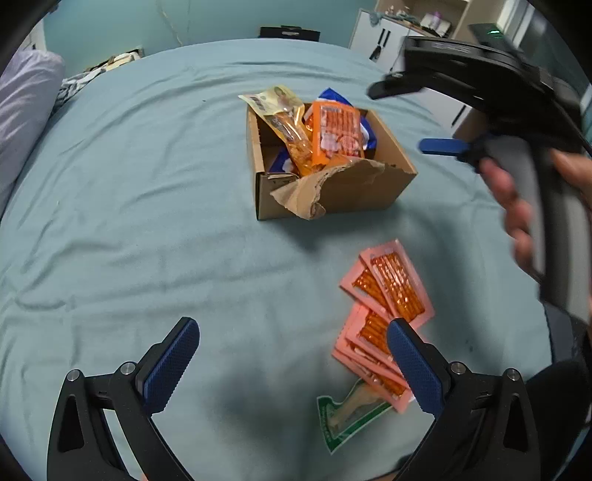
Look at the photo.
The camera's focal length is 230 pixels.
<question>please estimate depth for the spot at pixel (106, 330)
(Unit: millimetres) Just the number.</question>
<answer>170</answer>
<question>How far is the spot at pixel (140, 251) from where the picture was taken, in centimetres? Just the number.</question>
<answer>21.0</answer>
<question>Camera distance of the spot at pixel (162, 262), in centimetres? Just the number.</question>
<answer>21.2</answer>
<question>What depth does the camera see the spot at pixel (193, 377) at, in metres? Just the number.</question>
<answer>0.175</answer>
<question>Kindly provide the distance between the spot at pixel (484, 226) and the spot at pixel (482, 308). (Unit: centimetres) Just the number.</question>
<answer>17.3</answer>
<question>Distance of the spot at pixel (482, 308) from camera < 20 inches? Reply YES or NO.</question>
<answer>YES</answer>
